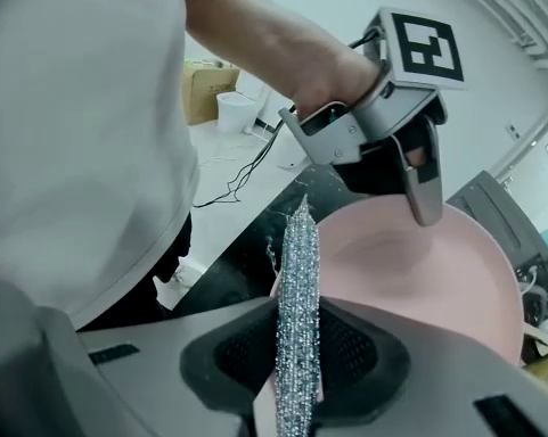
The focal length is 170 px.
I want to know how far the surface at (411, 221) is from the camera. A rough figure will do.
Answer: 14 cm.
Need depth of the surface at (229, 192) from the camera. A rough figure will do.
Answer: 157 cm.
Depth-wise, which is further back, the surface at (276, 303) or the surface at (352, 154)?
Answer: The surface at (352, 154).
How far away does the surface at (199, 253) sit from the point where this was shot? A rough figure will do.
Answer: 121 cm.
